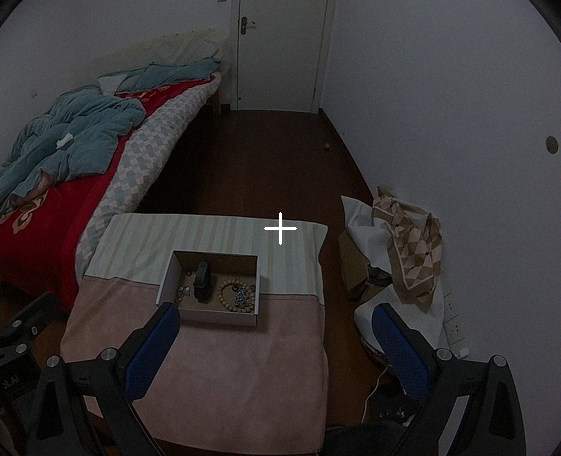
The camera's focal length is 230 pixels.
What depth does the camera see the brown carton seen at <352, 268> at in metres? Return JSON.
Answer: {"estimate_m": 0.849}
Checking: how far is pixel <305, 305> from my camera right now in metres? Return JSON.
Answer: {"estimate_m": 0.434}
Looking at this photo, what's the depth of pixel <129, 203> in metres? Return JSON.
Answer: {"estimate_m": 0.596}
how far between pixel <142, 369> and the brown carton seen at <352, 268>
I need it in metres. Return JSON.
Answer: {"estimate_m": 0.857}
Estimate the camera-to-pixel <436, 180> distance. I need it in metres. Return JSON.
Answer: {"estimate_m": 0.706}
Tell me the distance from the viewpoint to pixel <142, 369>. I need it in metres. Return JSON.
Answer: {"estimate_m": 0.064}
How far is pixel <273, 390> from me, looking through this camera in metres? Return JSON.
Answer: {"estimate_m": 0.321}
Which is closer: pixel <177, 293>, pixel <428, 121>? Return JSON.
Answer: {"estimate": "pixel <177, 293>"}
